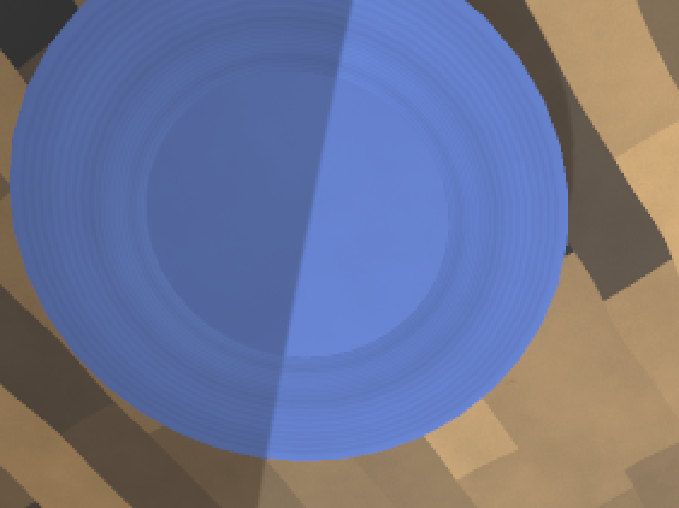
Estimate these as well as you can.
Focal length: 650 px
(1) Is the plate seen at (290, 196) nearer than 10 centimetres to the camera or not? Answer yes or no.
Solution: no
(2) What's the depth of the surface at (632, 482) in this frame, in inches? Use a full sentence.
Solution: The z-distance from the camera to the surface at (632, 482) is 11.2 inches.
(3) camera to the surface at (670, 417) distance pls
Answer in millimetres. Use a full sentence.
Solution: In this image, the depth of the surface at (670, 417) is roughly 271 millimetres.
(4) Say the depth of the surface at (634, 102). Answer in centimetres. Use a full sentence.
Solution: The camera is separated from the surface at (634, 102) by 22.6 centimetres.
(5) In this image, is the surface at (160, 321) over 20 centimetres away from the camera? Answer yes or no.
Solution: yes
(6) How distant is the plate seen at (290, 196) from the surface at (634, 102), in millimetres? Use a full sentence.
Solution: The distance separating the surface at (634, 102) and the plate seen at (290, 196) is roughly 131 millimetres.
